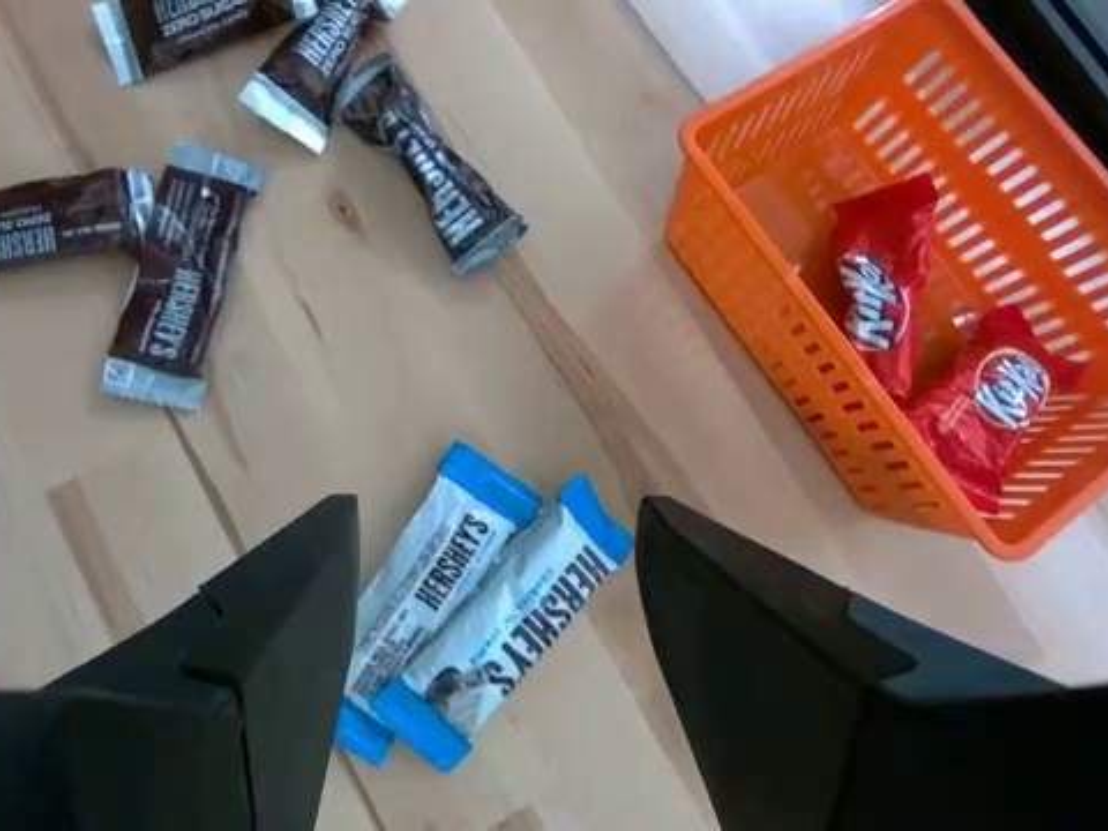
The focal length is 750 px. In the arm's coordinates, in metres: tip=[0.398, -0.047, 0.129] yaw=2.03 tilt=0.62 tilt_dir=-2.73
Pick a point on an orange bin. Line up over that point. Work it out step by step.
Orange bin: at (820, 93)
Going straight down, the gripper lands at: (464, 578)
Offset right in the picture ≈ 0.119 m
Offset up in the picture ≈ 0.159 m
Picture right, in the arm's axes = (cos(yaw), sin(yaw)) = (cos(2.03), sin(2.03)) = (-0.443, 0.896)
Picture up, in the arm's axes = (-sin(yaw), cos(yaw)) = (-0.896, -0.443)
Move = offset right * picture right + offset up * picture up = 0.119 * (-0.443, 0.896) + 0.159 * (-0.896, -0.443) = (-0.195, 0.036) m
Goal = tip + move = (0.398, -0.047) + (-0.195, 0.036) = (0.203, -0.011) m
Length of the move = sqrt((-0.195)^2 + 0.036^2) = 0.198 m
Lined up already (within 0.02 m)? 0.198 >= 0.02, so no
